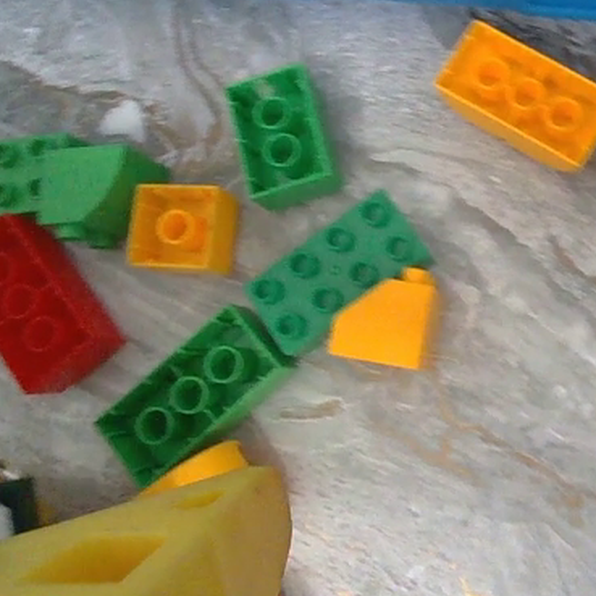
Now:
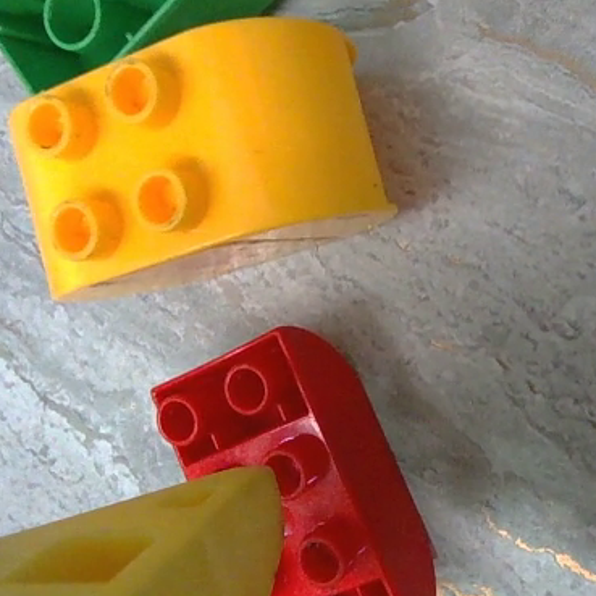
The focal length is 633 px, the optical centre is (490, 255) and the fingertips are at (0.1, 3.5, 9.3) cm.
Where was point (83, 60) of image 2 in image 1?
[156, 455]
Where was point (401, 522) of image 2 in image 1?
out of view
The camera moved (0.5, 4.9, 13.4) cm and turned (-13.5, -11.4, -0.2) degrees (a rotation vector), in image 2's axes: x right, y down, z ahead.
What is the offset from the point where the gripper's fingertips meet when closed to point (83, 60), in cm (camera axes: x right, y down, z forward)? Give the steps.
In image 1: (156, 455)
Lens distortion: small
Corrected for the turn = (156, 455) rotated by (13.5, 11.4, 0.2) degrees = (314, 290)
Disparity in x = 314 - 83 = 231 px
Pixels from centre = 314 - 490 = -176 px
Depth = (focal length * move right - pixels from centre * move ahead) / disparity = (633 * 0.5 - (-176) * 13.4) / 231 = (316.5 - (-2358.4)) / 231 = 2674.9 / 231 = 11.6 cm
Right of the camera = (x - centre x) * depth / focal length = (83 - 490) * 11.6 / 633 = -7.5 cm
Down from the camera = (y - centre y) * depth / focal length = (60 - 255) * 11.6 / 633 = -3.6 cm
Offset = (right, down, depth) - fingertips = (-7.5, -3.6, 11.6) - (0.1, 3.5, 9.3) = (-7.6, -7.1, 2.3) cm
Between the fingers? no
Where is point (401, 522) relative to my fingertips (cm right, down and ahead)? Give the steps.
In image 1: out of view, so can't triangulate
Estimated depth ≈ 12.0 cm
Right of the camera = (x - centre x) * depth / focal length = (401 - 490) * 12.0 / 633 = -1.7 cm
Down from the camera = (y - centre y) * depth / focal length = (522 - 255) * 12.0 / 633 = 5.1 cm
Offset = (right, down, depth) - fingertips = (-1.7, 5.1, 12.0) - (0.1, 3.5, 9.3) = (-1.8, 1.6, 2.7) cm
Between the fingers? no
